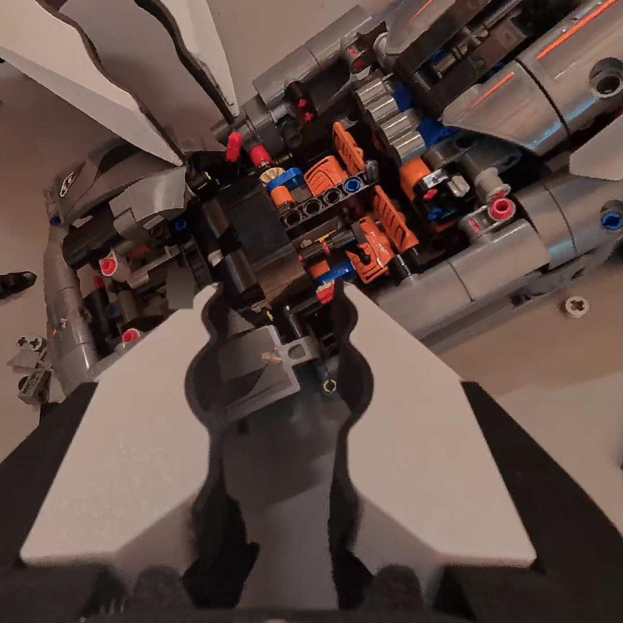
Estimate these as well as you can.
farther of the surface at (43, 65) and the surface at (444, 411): the surface at (43, 65)
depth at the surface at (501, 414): 0.088 m
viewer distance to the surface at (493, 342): 0.178 m
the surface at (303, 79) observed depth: 0.174 m
